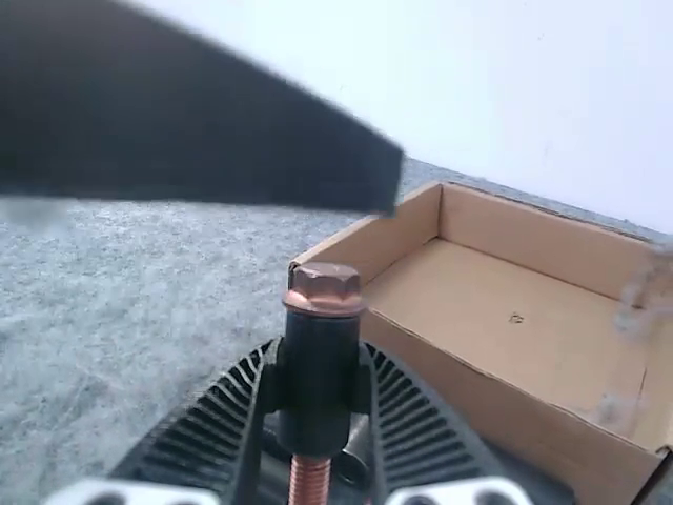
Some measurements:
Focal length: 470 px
- How far back from the lens is the bolt at (323, 286)?
Options: 9.0 inches | 1.1 inches | 2.2 inches | 4.5 inches
- 4.5 inches
- So which is further, the sleeve at (314, 358) or the spot at pixel (466, 228)?
Options: the sleeve at (314, 358) | the spot at pixel (466, 228)
- the spot at pixel (466, 228)
- What's the camera's distance to the spot at pixel (52, 372)?
Options: 8.7 inches | 5.7 inches | 13.3 inches
- 8.7 inches
- How far is the spot at pixel (589, 274) from me, looking through this camera?
Options: 6.4 inches | 12.5 inches | 3.3 inches | 1.7 inches
- 12.5 inches
- In terms of depth, which comes first from the camera: the spot at pixel (31, 343) or the spot at pixel (284, 238)?
Options: the spot at pixel (31, 343) | the spot at pixel (284, 238)
- the spot at pixel (31, 343)
- How far from the camera would you say the spot at pixel (174, 311) is?
Options: 5.6 inches | 10.4 inches | 19.5 inches | 36.5 inches
- 10.4 inches
- Find the real distance, not the image one, between the spot at pixel (589, 274) and the bolt at (323, 286).
Options: 5.7 inches | 10.4 inches | 19.0 inches | 3.1 inches
- 10.4 inches
- Please report the distance between the lens and the spot at pixel (507, 256).
Options: 6.2 inches | 64.6 inches | 29.6 inches | 13.6 inches
- 13.6 inches
